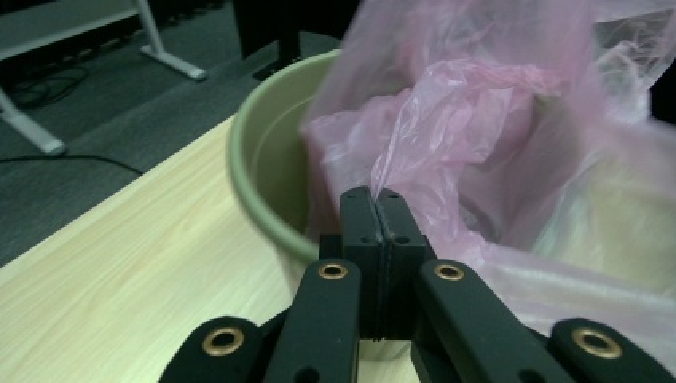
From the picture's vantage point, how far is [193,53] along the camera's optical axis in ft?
6.747

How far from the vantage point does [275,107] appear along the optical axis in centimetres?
25.9

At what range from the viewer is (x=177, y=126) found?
5.222 feet

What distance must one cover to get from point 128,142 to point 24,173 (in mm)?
393

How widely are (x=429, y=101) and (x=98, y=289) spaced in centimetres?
37.0

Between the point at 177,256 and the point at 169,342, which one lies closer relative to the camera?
the point at 169,342

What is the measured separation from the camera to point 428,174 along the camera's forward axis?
0.160 metres

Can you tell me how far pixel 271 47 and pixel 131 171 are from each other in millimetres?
1169

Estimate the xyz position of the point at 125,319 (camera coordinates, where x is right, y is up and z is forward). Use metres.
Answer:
(-0.203, -0.124, 0.330)

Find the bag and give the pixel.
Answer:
[447, 144]

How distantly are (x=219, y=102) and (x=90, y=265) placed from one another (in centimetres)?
149.3

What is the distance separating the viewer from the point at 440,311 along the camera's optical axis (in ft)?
0.201

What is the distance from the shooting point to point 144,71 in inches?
74.98

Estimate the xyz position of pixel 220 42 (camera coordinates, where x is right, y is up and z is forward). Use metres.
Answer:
(-0.726, 0.932, 2.159)

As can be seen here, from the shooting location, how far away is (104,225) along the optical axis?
0.401 metres

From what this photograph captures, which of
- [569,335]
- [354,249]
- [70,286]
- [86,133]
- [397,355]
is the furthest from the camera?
[86,133]

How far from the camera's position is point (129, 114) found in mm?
1648

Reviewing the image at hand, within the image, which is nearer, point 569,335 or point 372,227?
point 569,335
